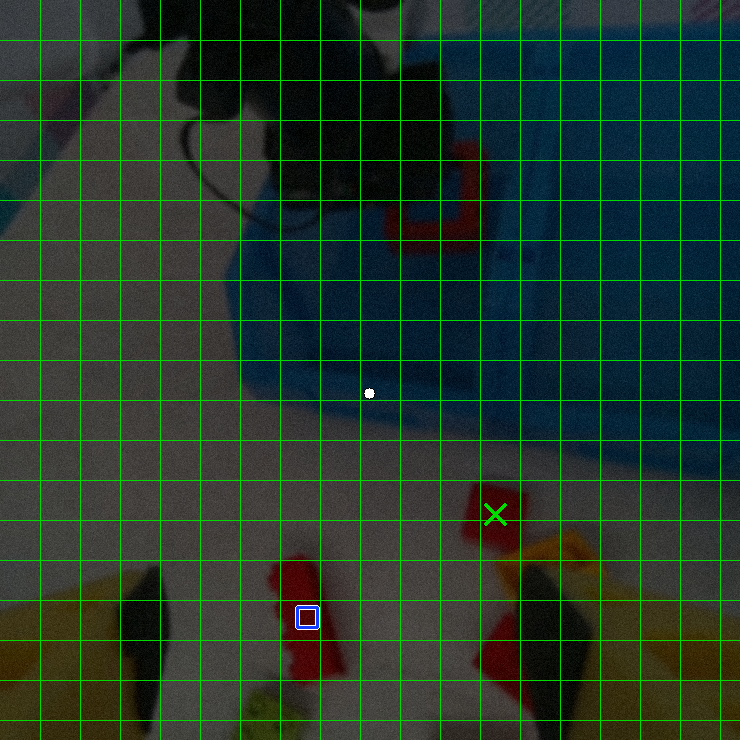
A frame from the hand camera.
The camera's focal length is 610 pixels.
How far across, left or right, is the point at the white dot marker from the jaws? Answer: Roughly 0.019m to the right for the point at the white dot marker.
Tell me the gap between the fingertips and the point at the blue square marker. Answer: My estimate: 0.245m.
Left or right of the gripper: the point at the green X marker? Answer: It's right for the point at the green X marker.
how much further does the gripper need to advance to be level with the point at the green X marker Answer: Estimated 0.197m.
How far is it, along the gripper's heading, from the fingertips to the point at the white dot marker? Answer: 0.235m more.
